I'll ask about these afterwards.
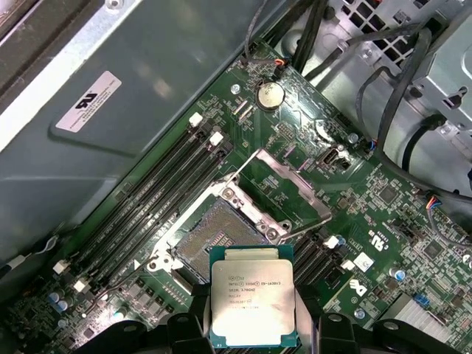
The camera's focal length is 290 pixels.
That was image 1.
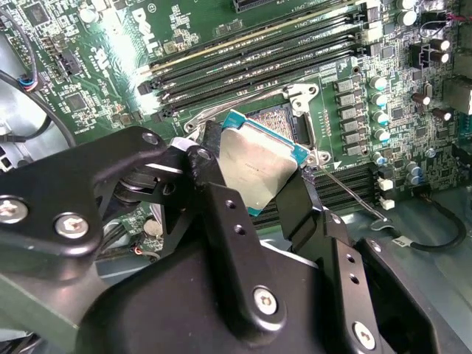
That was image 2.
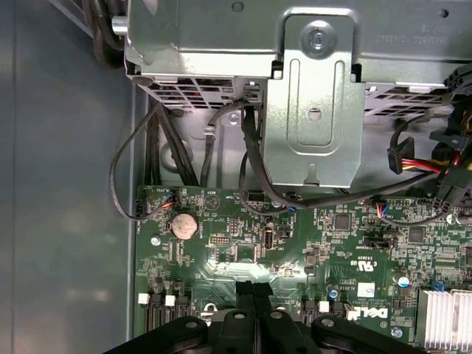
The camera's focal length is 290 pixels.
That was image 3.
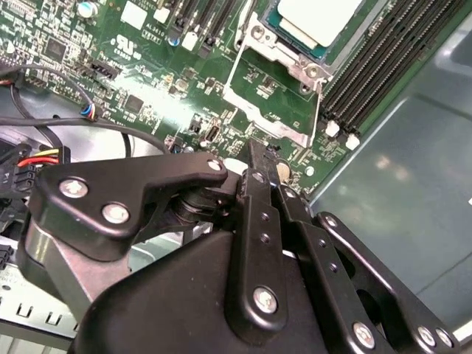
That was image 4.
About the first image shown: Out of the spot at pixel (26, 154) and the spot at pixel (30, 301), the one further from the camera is the spot at pixel (30, 301).
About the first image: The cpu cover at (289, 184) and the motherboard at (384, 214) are 81 mm apart.
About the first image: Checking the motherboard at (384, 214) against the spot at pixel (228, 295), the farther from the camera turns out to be the motherboard at (384, 214).
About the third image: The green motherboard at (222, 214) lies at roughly 230 mm from the camera.
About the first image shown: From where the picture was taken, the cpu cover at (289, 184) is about 231 mm away.
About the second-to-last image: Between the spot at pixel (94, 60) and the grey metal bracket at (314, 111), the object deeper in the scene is the spot at pixel (94, 60).
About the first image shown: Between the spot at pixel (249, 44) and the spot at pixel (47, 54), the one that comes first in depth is the spot at pixel (47, 54).
